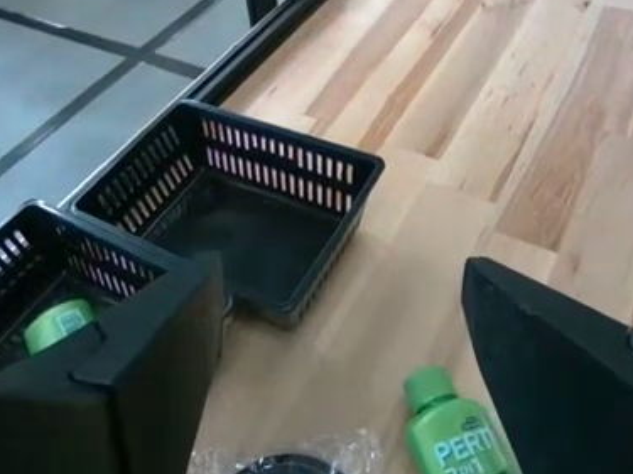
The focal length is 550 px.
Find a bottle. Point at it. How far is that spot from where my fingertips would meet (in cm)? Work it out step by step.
Where the fingertips would meet: at (344, 289), depth ≈ 11.0 cm
Bottle: at (456, 447), depth ≈ 23.3 cm
Forward = object depth - fingertip depth = 23.3 - 11.0 = 12.3 cm
Right of the fingertips ≈ 6.0 cm
Down from the fingertips ≈ 9.0 cm
Total distance = √(forward² + right² + down²) = √(12.3² + 6.0² + 9.0²) = 16.4 cm
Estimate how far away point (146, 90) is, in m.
1.91
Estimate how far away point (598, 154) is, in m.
0.37
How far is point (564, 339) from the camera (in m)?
0.07
